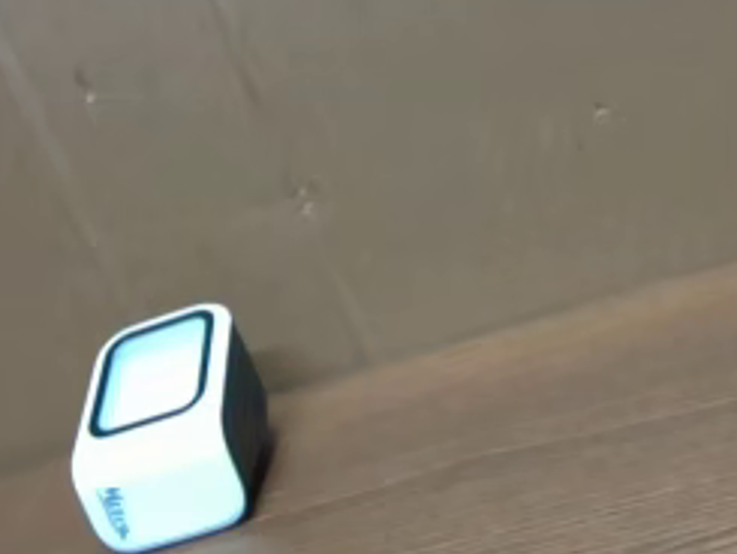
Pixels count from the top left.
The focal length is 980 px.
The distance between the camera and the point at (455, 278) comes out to six hundred thirty-four millimetres.
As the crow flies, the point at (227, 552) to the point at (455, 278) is two hundred thirty millimetres.
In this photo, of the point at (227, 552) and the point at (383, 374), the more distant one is the point at (383, 374).
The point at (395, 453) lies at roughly five hundred thirty-six millimetres from the camera.
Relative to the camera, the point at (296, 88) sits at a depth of six hundred eight millimetres.
